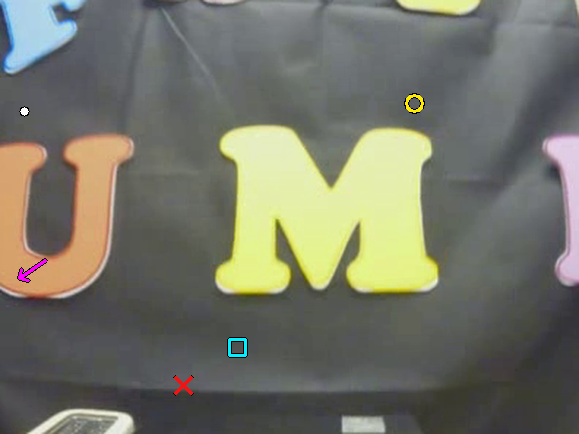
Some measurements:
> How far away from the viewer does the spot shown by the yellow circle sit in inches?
30.7
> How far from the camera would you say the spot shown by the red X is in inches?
26.3
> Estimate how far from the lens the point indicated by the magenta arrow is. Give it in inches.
27.5
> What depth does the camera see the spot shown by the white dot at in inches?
30.0
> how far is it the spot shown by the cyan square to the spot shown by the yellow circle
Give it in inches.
21.6
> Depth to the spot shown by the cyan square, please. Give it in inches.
27.0
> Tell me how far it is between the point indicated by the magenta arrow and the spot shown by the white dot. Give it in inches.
13.8
